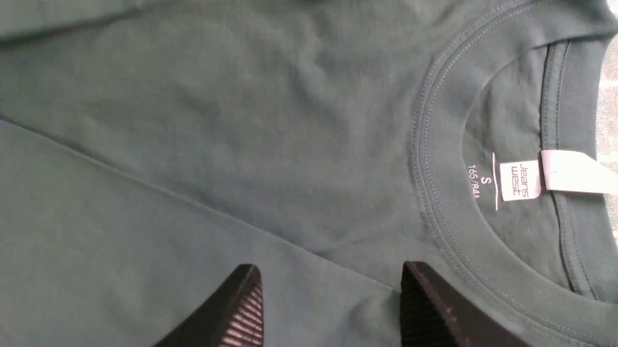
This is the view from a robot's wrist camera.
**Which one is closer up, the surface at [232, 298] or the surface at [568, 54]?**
the surface at [232, 298]

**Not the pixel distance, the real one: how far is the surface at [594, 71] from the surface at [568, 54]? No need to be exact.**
about 17 mm

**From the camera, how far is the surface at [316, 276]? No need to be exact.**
about 223 mm

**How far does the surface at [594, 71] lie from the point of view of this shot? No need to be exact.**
about 237 mm

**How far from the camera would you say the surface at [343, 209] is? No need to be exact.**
about 227 mm

